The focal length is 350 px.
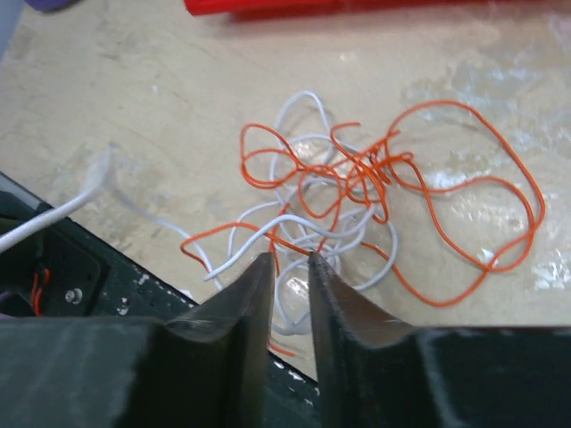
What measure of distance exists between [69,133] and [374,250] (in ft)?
1.09

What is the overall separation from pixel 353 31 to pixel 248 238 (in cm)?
16.1

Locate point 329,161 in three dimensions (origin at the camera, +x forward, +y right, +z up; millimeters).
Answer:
(232, 24, 38)

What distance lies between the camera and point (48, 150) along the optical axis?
1.204 ft

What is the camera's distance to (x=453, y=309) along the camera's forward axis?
188 mm

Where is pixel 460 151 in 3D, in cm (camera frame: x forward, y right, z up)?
(19.9, 9.6, 3.9)

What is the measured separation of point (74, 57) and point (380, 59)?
335 millimetres

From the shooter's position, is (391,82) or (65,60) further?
(65,60)

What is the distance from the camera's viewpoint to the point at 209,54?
0.29 metres

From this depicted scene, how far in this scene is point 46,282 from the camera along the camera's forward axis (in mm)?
316

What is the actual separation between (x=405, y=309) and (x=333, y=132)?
121 mm

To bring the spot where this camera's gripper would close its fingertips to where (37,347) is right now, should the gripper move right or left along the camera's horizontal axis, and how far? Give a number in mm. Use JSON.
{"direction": "left", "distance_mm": 22}

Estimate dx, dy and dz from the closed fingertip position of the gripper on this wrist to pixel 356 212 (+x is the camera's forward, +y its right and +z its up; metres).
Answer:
(0.070, 0.041, 0.022)

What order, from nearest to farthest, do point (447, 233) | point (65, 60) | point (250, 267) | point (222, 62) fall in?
point (250, 267) < point (447, 233) < point (222, 62) < point (65, 60)

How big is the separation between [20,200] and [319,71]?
0.34 metres

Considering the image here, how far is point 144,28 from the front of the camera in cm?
33.4

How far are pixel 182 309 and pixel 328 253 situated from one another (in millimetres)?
145

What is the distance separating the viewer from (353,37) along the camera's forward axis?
0.784 ft

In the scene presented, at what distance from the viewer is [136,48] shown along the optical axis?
1.095ft

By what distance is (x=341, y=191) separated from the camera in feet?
0.74

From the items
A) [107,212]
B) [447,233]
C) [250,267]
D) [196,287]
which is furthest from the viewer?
[107,212]

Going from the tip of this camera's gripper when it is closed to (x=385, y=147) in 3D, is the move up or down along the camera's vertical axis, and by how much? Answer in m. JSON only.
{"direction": "up", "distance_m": 0.062}

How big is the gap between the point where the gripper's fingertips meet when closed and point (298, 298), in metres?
0.08

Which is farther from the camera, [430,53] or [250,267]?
[430,53]

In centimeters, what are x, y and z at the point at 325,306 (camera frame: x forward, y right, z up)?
(9.9, 0.9, -2.4)

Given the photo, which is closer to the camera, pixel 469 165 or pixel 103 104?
pixel 469 165

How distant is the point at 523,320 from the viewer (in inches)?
6.88
